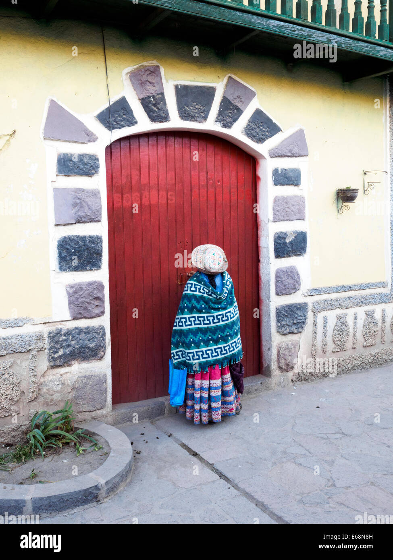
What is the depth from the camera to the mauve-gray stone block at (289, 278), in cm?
481.6
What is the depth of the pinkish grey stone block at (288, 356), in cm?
489.8
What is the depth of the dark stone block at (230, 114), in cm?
436.3
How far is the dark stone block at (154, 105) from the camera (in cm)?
401.2
